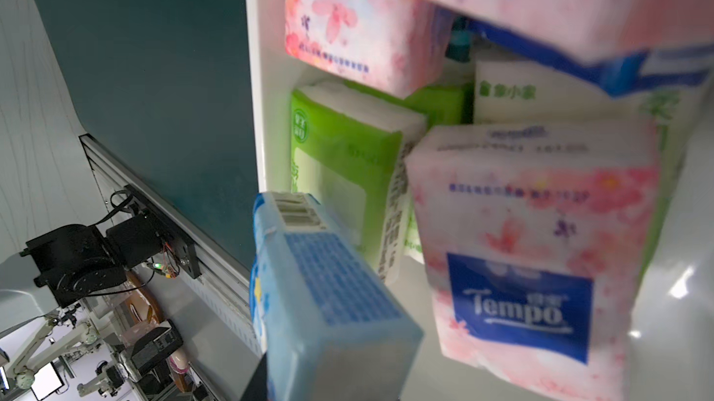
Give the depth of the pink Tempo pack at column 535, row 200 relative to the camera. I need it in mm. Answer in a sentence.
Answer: From the viewpoint of this photo, the pink Tempo pack at column 535, row 200 is 79mm away.
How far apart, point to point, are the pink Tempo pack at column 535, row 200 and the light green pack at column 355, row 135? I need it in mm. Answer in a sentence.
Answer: Measured point to point, the pink Tempo pack at column 535, row 200 and the light green pack at column 355, row 135 are 54mm apart.
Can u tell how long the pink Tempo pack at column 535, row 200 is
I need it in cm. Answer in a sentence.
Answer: At full length, the pink Tempo pack at column 535, row 200 measures close to 7.8cm.
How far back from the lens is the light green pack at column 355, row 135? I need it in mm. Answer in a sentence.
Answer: From the lens, the light green pack at column 355, row 135 is about 112mm away.
